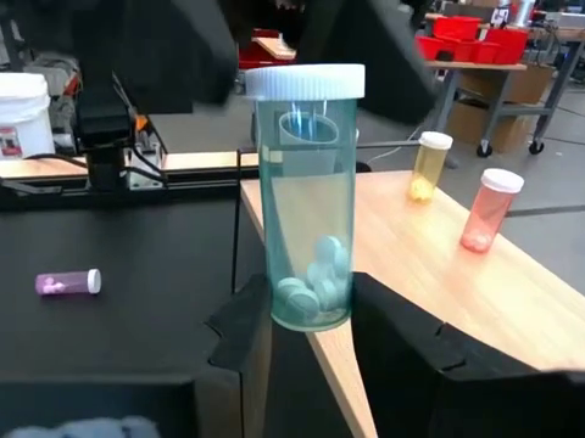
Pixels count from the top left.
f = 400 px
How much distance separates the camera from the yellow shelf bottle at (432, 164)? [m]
0.358 metres
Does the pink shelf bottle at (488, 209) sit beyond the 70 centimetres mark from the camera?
No
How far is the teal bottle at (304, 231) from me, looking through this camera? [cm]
9.6 centimetres
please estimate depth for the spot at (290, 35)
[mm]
162 millimetres
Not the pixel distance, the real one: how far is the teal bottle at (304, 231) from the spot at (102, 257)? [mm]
462 millimetres
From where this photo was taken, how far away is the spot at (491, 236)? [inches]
12.2 inches
